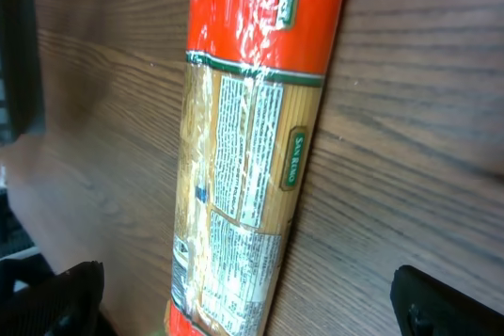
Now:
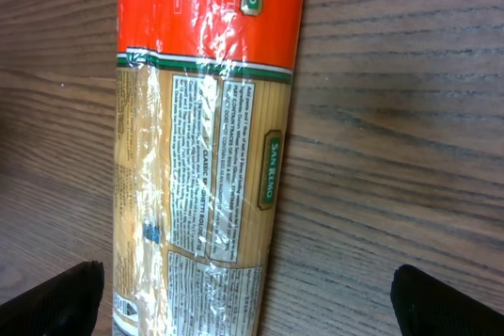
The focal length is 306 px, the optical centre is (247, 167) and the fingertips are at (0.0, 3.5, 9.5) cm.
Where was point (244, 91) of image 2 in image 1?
[274, 93]
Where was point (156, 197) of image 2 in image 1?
[205, 167]
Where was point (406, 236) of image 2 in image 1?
[408, 234]
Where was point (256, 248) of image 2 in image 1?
[276, 220]
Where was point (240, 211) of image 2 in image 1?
[265, 189]
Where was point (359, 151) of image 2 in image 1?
[377, 152]
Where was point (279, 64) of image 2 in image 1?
[308, 71]
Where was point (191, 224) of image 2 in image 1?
[228, 192]
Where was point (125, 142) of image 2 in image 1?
[186, 122]
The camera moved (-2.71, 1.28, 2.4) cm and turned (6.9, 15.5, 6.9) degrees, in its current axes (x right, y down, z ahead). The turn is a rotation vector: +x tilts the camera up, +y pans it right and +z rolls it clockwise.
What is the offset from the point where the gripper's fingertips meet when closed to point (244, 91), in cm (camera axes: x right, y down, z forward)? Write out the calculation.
In image 1: (274, 93)
Lens distortion: small
Corrected for the turn = (274, 93) rotated by (-6.9, -15.5, -6.9) degrees = (184, 133)
Disparity in x = 184 - 244 = -60 px
Pixels from centre = 184 - 247 = -63 px
Depth = (focal length × move right - pixels from centre × move ahead) / disparity = (306 × (-2.71) - (-63) × 2.4) / (-60) = (-829.26 - (-151.2)) / (-60) = -678.06 / (-60) = 11.3 cm
Right of the camera = (x - centre x) × depth / focal length = (244 - 247) × 11.3 / 306 = -0.1 cm
Down from the camera = (y - centre y) × depth / focal length = (91 - 167) × 11.3 / 306 = -2.8 cm
From the fingertips = (right, down, depth) - fingertips = (-0.1, -2.8, 11.3) - (0.0, 3.5, 9.5) = (-0.1, -6.3, 1.8) cm
Is that point where the fingertips would close? no
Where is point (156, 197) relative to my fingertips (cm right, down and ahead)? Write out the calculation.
In image 1: (205, 167)
Lens distortion: small
Corrected for the turn = (205, 167) rotated by (-6.9, -15.5, -6.9) degrees = (117, 216)
Disparity in x = 117 - 156 = -39 px
Pixels from centre = 117 - 247 = -130 px
Depth = (focal length × move right - pixels from centre × move ahead) / disparity = (306 × (-2.71) - (-130) × 2.4) / (-39) = (-829.26 - (-312)) / (-39) = -517.26 / (-39) = 13.3 cm
Right of the camera = (x - centre x) × depth / focal length = (156 - 247) × 13.3 / 306 = -4.0 cm
Down from the camera = (y - centre y) × depth / focal length = (197 - 167) × 13.3 / 306 = 1.3 cm
From the fingertips = (right, down, depth) - fingertips = (-4.0, 1.3, 13.3) - (0.0, 3.5, 9.5) = (-4.0, -2.2, 3.8) cm
Is that point where the fingertips would close? no
